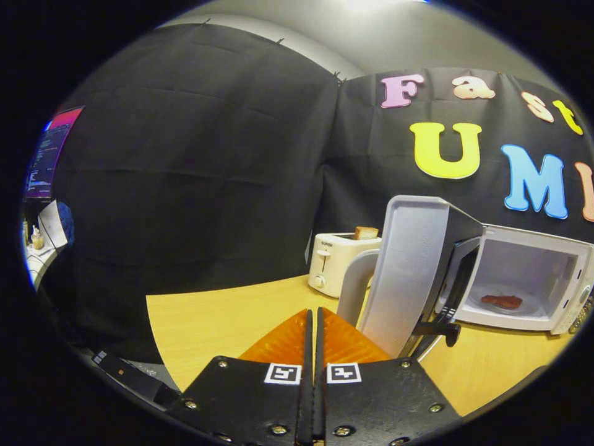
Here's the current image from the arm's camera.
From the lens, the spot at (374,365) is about 6 centimeters away.
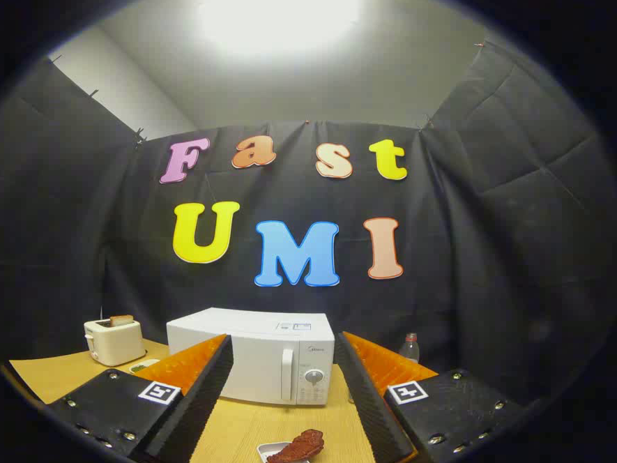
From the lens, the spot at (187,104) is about 212 centimeters away.
